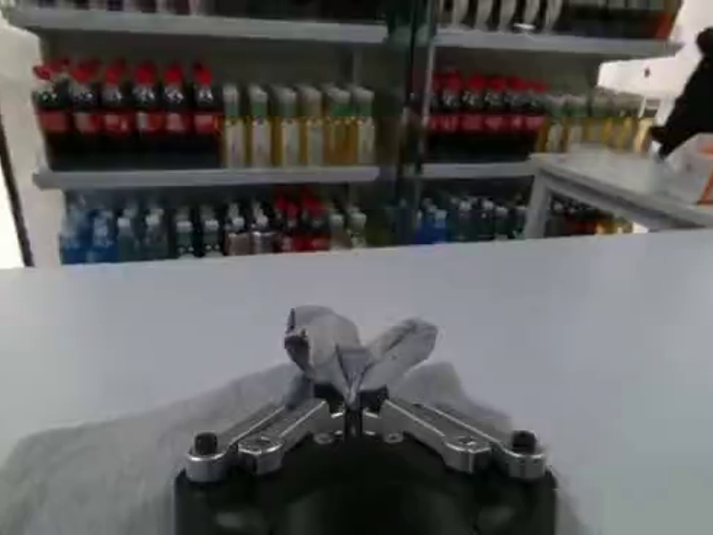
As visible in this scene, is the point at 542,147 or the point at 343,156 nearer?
the point at 343,156

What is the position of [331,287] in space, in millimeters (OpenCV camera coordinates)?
(-28, 21, 519)

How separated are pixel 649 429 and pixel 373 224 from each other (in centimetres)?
114.9

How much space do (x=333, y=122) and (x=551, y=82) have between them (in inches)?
39.14

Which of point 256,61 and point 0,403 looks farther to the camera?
point 256,61

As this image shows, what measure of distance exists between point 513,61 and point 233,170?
1128 mm

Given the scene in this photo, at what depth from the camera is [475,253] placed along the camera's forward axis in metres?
0.633

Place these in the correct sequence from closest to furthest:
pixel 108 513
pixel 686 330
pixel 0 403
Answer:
pixel 108 513 → pixel 0 403 → pixel 686 330

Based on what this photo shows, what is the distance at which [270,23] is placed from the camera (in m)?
1.146

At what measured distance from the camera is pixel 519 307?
0.509m

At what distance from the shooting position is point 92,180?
3.719 ft

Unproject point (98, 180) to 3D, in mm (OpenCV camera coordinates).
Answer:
(-639, -213, 1137)

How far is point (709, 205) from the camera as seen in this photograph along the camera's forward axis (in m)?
0.970

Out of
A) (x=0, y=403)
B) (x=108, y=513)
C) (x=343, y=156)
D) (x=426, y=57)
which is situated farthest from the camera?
(x=343, y=156)

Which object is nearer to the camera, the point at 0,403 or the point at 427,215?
the point at 0,403

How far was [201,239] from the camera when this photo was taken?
4.357 ft

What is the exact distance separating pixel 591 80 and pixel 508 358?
184.3 centimetres

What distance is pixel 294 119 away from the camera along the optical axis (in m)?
1.269

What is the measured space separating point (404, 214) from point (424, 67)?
1.231 ft

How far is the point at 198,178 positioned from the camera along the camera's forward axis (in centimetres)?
120.6

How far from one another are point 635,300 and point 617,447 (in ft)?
0.867

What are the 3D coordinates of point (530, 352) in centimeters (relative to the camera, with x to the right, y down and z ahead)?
(15.3, 7.5, 43.4)

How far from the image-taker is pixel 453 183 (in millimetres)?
1700
